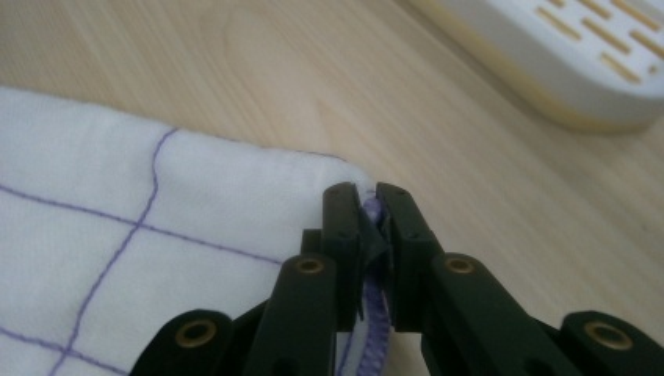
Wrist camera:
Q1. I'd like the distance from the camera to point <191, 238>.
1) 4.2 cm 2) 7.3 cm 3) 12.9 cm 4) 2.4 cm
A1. 3

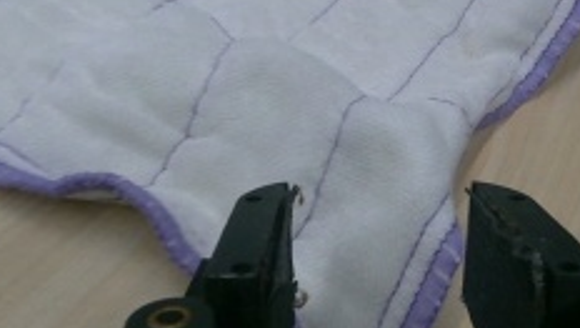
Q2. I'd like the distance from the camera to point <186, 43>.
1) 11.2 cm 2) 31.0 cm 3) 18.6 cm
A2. 3

